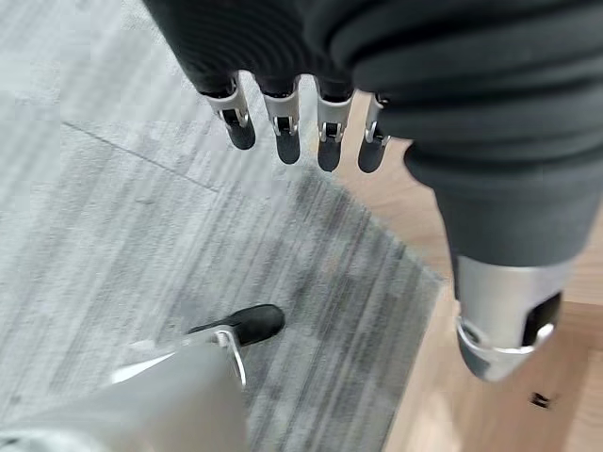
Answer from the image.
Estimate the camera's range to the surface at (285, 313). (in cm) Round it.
Approx. 60 cm
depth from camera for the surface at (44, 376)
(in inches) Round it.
Approx. 21 in
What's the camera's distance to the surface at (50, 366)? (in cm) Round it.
Approx. 53 cm
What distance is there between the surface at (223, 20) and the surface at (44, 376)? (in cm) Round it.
Approx. 70 cm
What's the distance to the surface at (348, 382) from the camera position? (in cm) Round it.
Approx. 62 cm
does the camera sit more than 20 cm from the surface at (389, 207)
Yes
